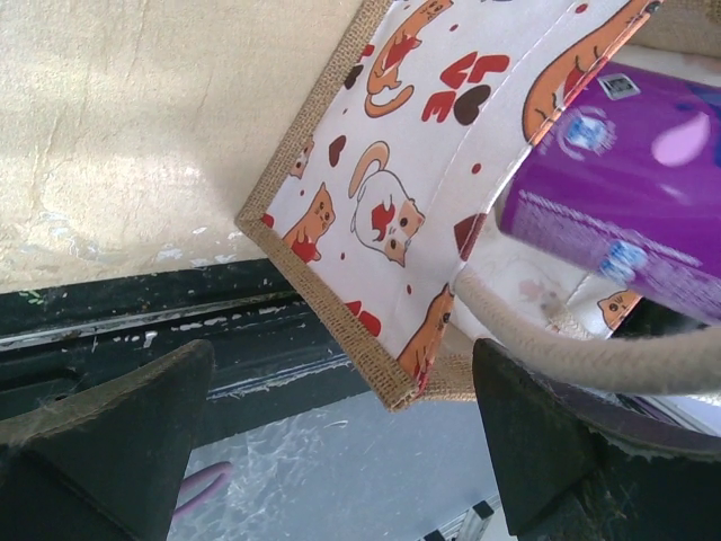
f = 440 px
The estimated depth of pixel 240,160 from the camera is 0.23 meters.
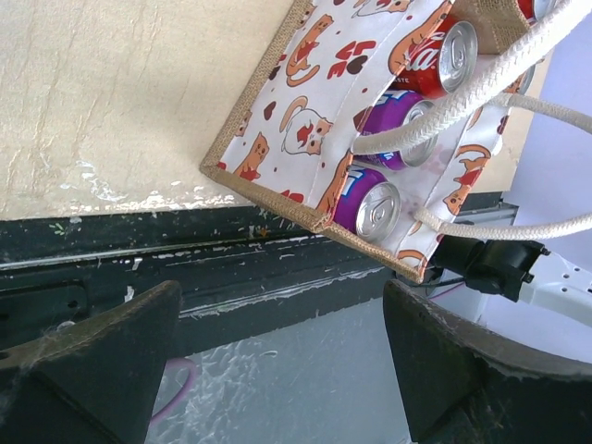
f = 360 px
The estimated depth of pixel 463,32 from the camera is 0.28 meters.
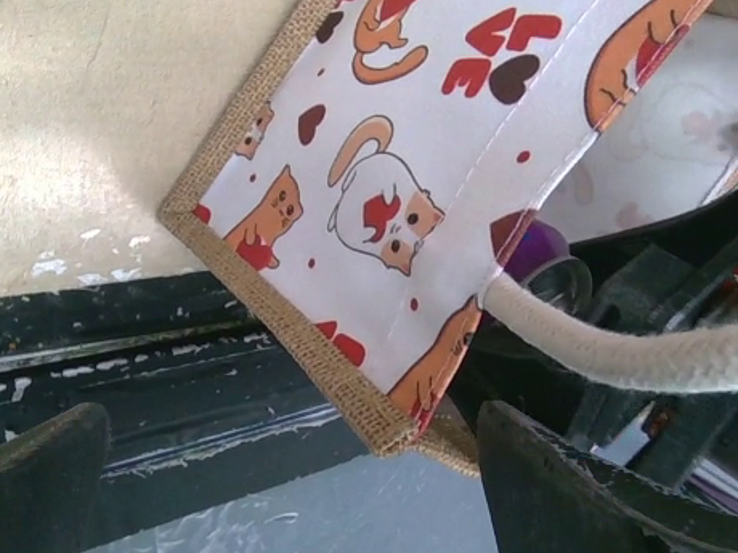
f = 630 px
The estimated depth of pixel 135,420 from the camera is 0.29 meters.
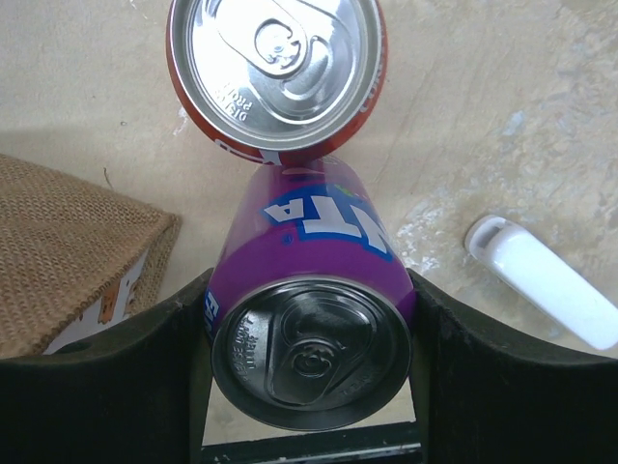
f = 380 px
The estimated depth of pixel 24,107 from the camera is 0.20 meters.
